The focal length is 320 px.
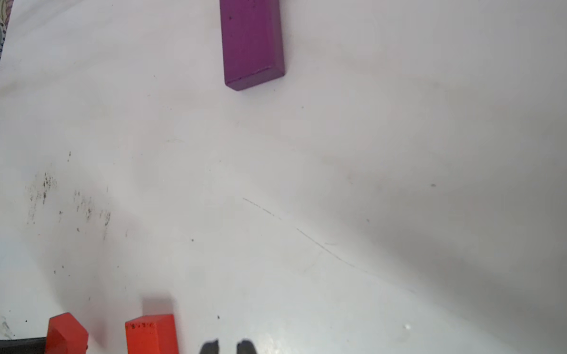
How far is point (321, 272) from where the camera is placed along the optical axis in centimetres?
14.9

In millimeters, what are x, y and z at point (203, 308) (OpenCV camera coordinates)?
(-46, 69, 175)

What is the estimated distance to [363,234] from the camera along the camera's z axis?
0.143 meters

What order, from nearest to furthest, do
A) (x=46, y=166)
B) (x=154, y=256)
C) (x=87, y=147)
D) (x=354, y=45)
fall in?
1. (x=354, y=45)
2. (x=154, y=256)
3. (x=87, y=147)
4. (x=46, y=166)

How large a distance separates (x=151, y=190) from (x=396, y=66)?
15.2 centimetres

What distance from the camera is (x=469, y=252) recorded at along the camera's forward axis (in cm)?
12.9

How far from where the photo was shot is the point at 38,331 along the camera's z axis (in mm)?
249

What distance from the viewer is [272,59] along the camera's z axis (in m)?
0.150

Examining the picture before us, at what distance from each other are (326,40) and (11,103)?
1.125ft

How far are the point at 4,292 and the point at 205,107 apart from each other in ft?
0.987

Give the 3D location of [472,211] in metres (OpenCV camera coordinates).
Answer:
(0.066, 0.012, 0.129)

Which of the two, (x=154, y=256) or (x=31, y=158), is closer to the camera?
(x=154, y=256)

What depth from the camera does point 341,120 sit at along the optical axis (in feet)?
0.493

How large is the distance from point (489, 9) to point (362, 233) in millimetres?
89

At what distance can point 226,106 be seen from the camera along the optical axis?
0.177 m

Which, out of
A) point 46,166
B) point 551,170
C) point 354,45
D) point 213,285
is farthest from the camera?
point 46,166

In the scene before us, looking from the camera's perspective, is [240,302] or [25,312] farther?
[25,312]

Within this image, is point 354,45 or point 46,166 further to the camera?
point 46,166

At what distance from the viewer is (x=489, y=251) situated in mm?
126

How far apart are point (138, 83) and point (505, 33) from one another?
7.72 inches

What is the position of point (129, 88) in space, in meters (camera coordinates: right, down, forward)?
(-0.111, -0.060, 0.214)

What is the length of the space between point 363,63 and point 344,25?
0.78 inches

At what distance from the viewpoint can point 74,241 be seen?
0.763 feet
